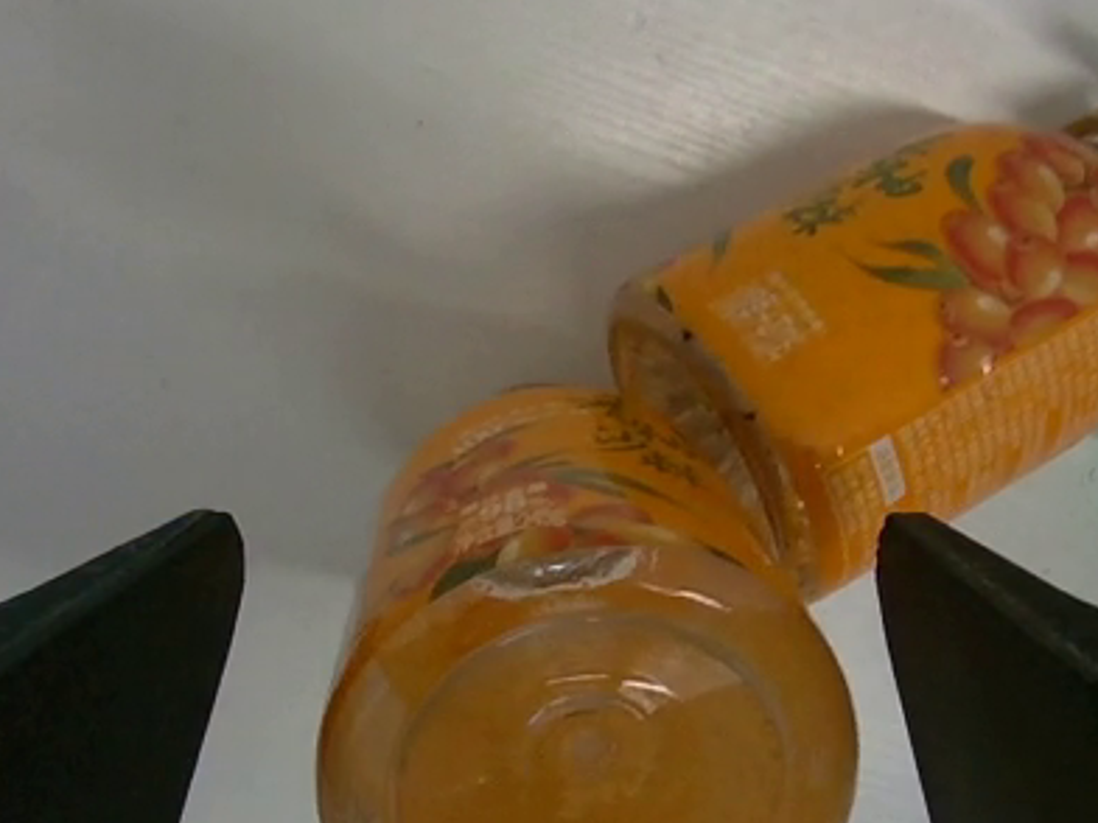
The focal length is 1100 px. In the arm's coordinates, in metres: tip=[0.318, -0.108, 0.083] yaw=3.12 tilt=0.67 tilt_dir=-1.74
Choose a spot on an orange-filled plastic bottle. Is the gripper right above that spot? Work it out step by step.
Orange-filled plastic bottle: pixel (872, 359)
Where the gripper would land: (555, 535)
Gap right in the picture ≈ 0.048 m
Gap up in the picture ≈ 0.022 m
Picture right, in the arm's axes = (cos(yaw), sin(yaw)) = (cos(3.12), sin(3.12)) = (-1.000, 0.022)
Picture up, in the arm's axes = (-sin(yaw), cos(yaw)) = (-0.022, -1.000)
Move = gap right · picture right + gap up · picture up = 0.048 · (-1.000, 0.022) + 0.022 · (-0.022, -1.000) = (-0.048, -0.021) m
Target = tip + move = (0.318, -0.108) + (-0.048, -0.021) = (0.270, -0.129) m
Distance to move = √((-0.048)² + (-0.021)²) = 0.052 m
Lined up (within 0.02 m)? 0.052 ≥ 0.02, so no
